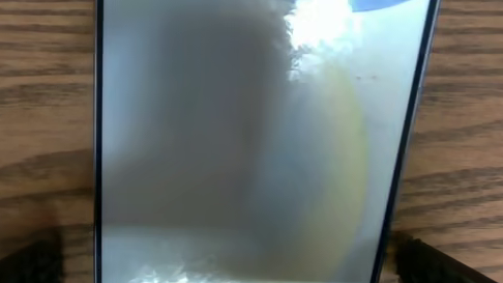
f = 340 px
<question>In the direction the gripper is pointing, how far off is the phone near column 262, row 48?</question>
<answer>I'd say 1.4 centimeters.</answer>
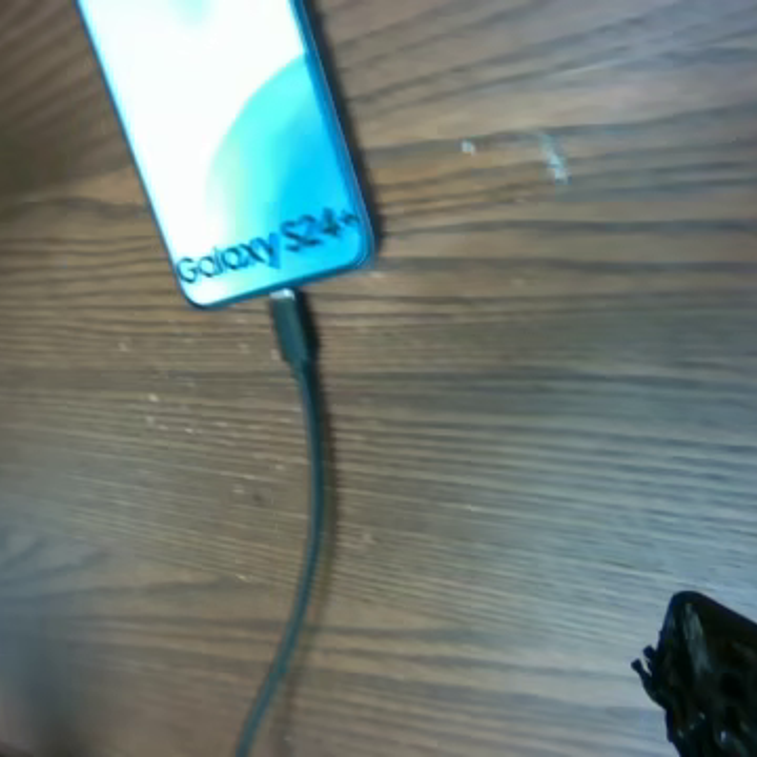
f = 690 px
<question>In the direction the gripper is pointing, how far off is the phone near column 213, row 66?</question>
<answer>I'd say 13.9 centimeters.</answer>
